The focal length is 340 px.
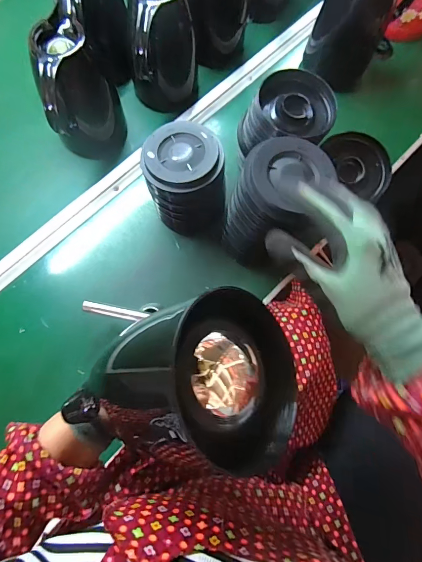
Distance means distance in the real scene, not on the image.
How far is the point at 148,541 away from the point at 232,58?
81.2 cm

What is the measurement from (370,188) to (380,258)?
0.330 m

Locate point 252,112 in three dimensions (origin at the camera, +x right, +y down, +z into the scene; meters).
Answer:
(0.063, -0.259, 0.511)

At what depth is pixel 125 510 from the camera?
0.926ft

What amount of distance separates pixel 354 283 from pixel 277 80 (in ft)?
1.245

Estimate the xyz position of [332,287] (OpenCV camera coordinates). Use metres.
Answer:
(0.098, 0.004, 0.277)

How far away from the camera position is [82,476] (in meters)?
0.341

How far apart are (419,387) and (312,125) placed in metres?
0.418

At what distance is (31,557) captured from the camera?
23.4 cm

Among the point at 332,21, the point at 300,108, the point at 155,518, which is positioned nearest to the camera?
the point at 155,518

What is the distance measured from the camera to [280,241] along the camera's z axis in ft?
0.902

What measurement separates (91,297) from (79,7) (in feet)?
1.483

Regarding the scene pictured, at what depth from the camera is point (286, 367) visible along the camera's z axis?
11.61 inches

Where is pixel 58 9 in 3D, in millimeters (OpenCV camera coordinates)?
(-225, -400, 474)

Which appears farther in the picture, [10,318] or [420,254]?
[420,254]

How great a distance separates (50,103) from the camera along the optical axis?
45.9 cm

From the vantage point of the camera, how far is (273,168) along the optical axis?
425mm

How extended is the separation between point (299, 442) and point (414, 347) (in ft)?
0.844

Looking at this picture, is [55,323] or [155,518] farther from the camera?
[55,323]

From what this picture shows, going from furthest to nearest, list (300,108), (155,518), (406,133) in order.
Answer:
(406,133) > (300,108) > (155,518)

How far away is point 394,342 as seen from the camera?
27.0cm

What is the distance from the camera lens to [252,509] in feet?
1.158

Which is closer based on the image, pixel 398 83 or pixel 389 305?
pixel 389 305
